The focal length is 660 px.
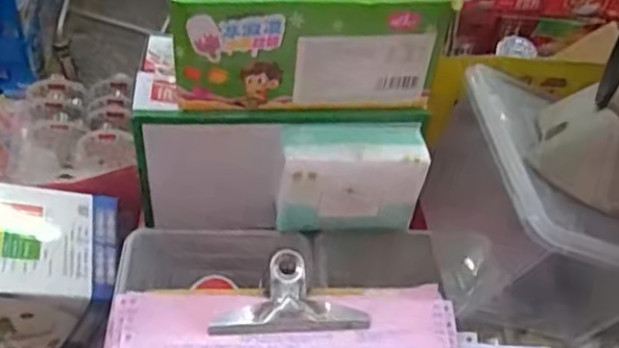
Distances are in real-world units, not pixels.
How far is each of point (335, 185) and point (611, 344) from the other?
0.909 ft

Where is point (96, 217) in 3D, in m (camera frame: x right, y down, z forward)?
(-0.189, 0.038, 0.578)

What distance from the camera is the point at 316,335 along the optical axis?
492mm

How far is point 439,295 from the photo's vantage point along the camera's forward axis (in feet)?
1.678

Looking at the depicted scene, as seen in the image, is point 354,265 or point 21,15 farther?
point 21,15

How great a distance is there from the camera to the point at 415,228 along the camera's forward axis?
580mm

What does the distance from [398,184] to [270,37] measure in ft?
0.519

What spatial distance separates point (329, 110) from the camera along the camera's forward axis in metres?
0.543

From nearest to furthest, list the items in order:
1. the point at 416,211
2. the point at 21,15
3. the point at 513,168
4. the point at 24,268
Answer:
the point at 513,168 < the point at 24,268 < the point at 416,211 < the point at 21,15

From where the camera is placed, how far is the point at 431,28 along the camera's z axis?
0.494m

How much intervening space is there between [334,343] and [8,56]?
1.606 meters

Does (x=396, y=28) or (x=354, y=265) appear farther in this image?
(x=354, y=265)

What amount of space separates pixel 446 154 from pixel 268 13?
0.207 m

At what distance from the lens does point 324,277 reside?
0.551 meters

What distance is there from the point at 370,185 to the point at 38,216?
0.917ft

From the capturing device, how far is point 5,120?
719 millimetres

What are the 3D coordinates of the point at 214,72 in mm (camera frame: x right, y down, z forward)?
(-73, -78, 500)

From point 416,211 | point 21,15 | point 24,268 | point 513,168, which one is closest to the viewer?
point 513,168

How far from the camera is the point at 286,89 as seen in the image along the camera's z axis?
20.52 inches

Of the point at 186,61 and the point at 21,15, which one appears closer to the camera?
the point at 186,61

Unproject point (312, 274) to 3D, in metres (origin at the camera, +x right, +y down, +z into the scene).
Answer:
(0.002, 0.084, 0.552)

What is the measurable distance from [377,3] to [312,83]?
82mm

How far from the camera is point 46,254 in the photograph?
537 millimetres
